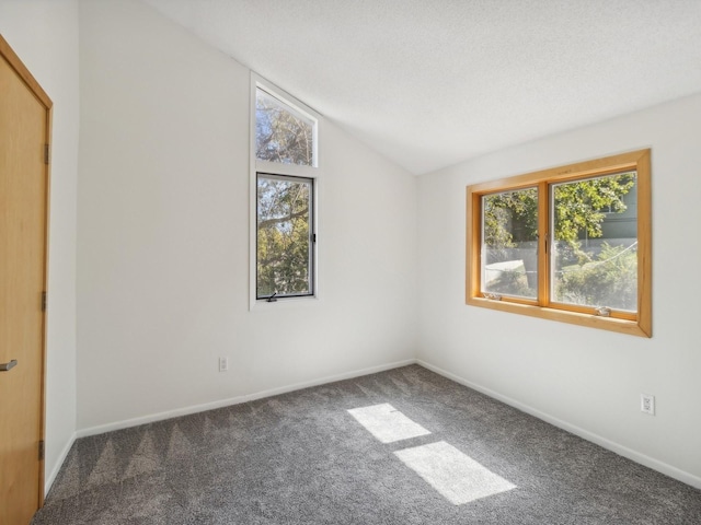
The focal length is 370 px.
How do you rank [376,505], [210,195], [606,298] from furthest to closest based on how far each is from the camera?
[210,195] > [606,298] > [376,505]

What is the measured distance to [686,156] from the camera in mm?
2105

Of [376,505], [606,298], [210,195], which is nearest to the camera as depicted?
[376,505]

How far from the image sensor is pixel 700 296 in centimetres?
205

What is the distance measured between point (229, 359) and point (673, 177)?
3.38 metres

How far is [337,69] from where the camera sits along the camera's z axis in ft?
9.31

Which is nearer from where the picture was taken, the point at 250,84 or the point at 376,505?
the point at 376,505

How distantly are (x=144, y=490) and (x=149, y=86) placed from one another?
9.08ft

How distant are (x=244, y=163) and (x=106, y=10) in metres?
1.40

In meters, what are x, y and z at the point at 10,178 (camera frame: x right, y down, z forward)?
(-1.41, -0.35, 1.53)

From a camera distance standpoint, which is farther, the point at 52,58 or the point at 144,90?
the point at 144,90

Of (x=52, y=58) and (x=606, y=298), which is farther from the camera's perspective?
(x=606, y=298)

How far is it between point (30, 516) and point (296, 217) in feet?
8.71

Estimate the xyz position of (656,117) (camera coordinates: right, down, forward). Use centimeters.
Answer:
(185, -88, 223)

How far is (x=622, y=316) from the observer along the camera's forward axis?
2.49 metres

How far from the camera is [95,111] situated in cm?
266

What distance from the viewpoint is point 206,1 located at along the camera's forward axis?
261cm

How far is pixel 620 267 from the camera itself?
2.51 meters

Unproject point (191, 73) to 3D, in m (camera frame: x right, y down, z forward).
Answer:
(-1.30, -1.54, 3.01)

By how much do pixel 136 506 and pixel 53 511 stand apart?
402 mm

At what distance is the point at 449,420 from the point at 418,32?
107 inches

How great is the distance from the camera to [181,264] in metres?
2.96

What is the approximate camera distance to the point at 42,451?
1895 mm
